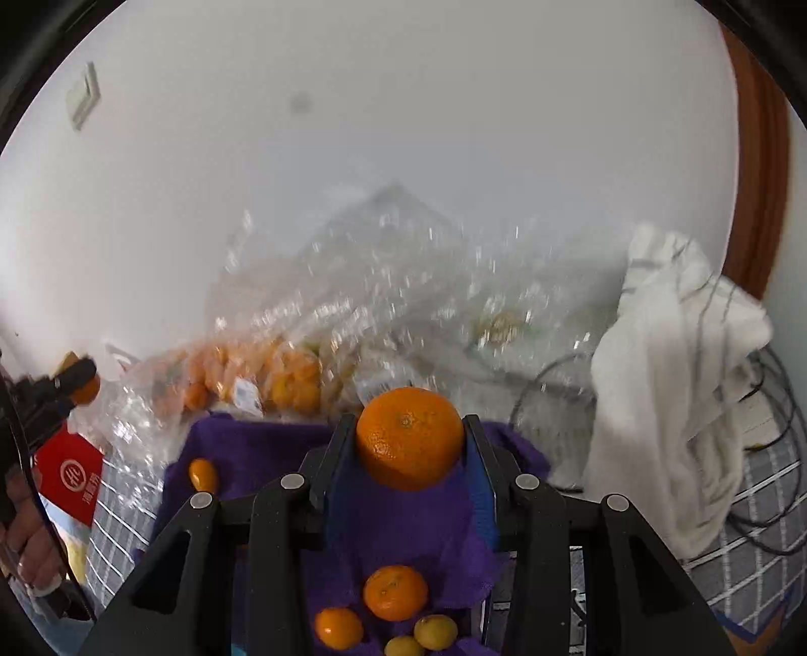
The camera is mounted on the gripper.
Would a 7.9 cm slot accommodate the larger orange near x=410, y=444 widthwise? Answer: Yes.
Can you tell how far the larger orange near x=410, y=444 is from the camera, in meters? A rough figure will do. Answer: About 0.10 m.
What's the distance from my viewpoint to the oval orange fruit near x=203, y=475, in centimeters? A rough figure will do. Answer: About 24 cm.
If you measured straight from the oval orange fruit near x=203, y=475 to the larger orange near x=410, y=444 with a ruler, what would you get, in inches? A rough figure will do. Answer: About 11 in.
